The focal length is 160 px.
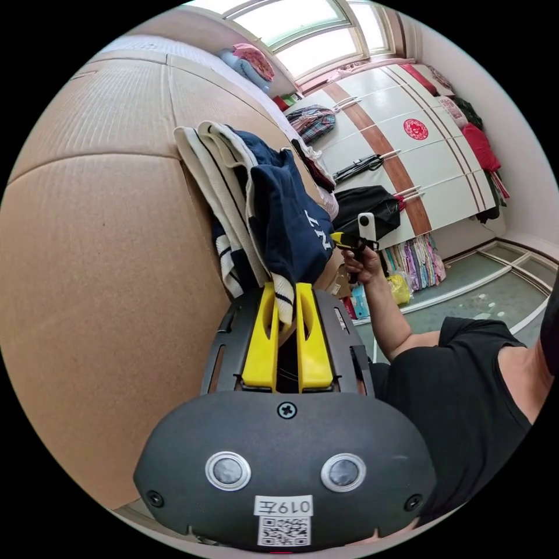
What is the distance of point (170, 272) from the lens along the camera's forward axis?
0.121 meters

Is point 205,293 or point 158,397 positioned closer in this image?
point 158,397

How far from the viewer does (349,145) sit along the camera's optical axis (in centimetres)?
179.0

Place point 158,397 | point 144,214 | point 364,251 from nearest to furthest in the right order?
1. point 158,397
2. point 144,214
3. point 364,251

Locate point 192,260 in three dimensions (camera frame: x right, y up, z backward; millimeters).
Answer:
(-87, 21, -142)

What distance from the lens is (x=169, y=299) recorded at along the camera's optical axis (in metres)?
0.114

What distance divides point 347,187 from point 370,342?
6.922ft

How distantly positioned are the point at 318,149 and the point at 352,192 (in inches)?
36.39

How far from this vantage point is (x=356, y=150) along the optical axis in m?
1.771

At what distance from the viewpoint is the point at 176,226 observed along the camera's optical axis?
0.135 metres

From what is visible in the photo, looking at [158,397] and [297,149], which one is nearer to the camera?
[158,397]

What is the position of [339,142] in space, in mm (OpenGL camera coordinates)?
(845, 2096, -1834)

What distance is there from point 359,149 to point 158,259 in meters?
2.794

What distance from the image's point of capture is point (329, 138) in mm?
1866

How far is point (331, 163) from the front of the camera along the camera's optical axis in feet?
6.606

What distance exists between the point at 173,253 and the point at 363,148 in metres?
2.785

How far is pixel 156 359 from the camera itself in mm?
91

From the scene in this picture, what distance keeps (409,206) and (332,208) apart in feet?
4.862

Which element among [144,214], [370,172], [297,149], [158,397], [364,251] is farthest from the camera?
[370,172]

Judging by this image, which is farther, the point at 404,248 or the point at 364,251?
the point at 404,248

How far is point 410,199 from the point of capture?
1.654 m

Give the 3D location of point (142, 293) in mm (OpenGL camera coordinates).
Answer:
(-106, -8, -97)

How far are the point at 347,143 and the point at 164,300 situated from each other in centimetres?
286.7
